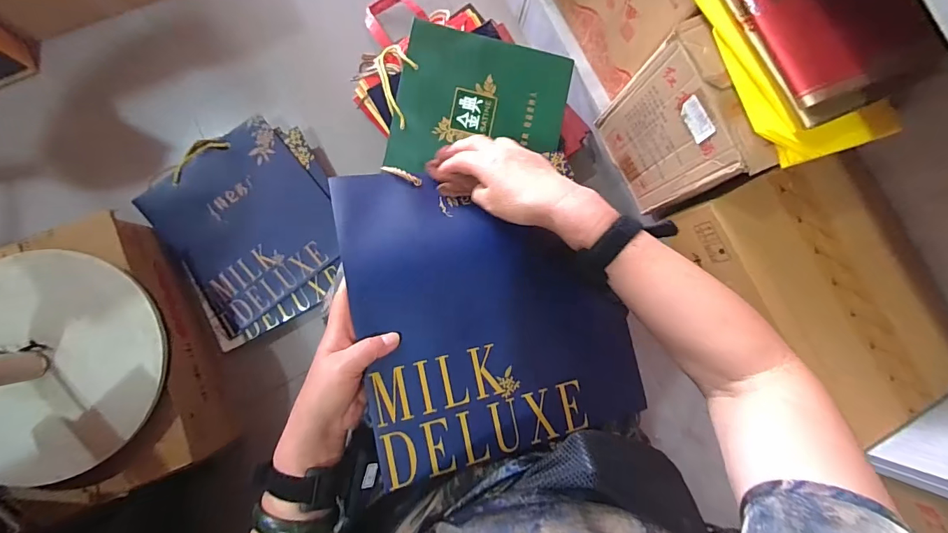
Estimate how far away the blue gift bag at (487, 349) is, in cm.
43.5
